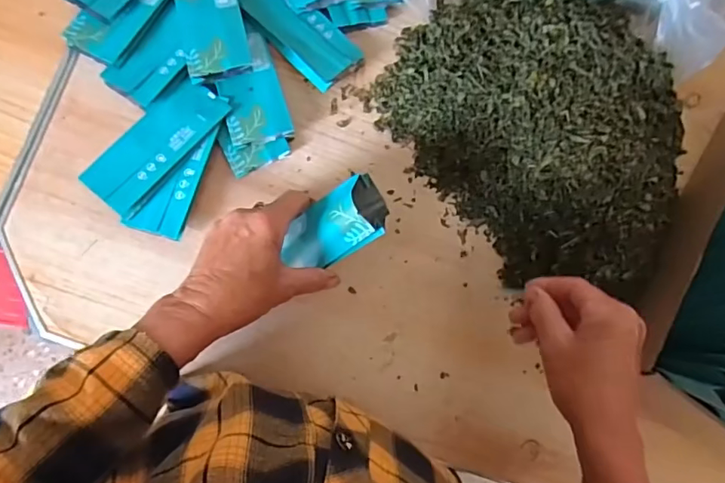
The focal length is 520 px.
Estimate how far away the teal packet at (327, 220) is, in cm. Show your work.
Edges: (281, 259), (383, 198)
Physical span ≈ 9.2 cm
Span in pixels = sqrt((383 - 281)^2 + (259 - 198)^2) = 119 px
Depth = focal length * physical span / span in pixels = 520 * 9.2 / 119 = 40.2 cm
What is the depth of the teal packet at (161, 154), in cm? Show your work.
Edges: (99, 198), (210, 91)
Physical span ≈ 13.2 cm
Span in pixels = sqrt((210 - 99)^2 + (198 - 91)^2) = 154 px
Depth = focal length * physical span / span in pixels = 520 * 13.2 / 154 = 44.6 cm
